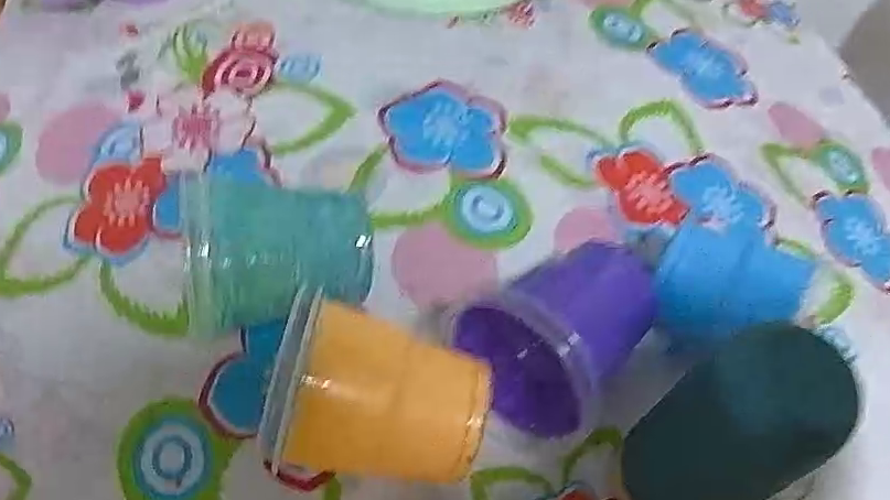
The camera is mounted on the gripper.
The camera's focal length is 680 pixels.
How wide should I open the fingers to get around the orange cup at (364, 398)? Roughly is fine.
2 inches
What's the overall length of the orange cup at (364, 398)? Roughly is fine.
3 inches
distance from camera to the orange cup at (364, 398)? Roughly is fine.
9 inches
Need the closer of the blue cup at (719, 283) and the purple cup at (566, 323) to the camera.
The purple cup
